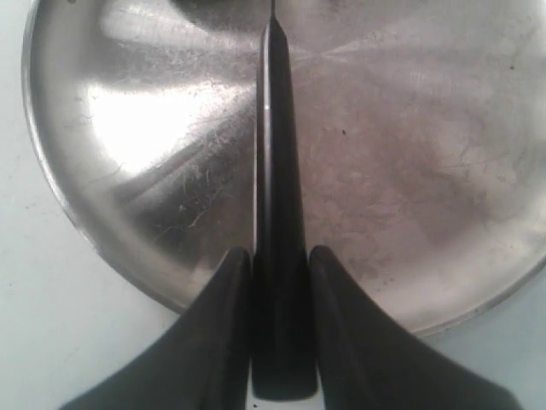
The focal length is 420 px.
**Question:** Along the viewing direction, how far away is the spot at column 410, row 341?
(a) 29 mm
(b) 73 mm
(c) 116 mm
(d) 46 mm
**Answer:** b

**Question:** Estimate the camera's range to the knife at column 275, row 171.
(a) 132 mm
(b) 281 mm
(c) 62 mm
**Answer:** a

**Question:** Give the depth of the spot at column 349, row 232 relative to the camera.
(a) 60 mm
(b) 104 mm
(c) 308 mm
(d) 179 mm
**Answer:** d

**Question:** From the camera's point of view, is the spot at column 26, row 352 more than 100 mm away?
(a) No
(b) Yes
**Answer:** b

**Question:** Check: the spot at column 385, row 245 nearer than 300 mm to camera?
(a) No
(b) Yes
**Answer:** b

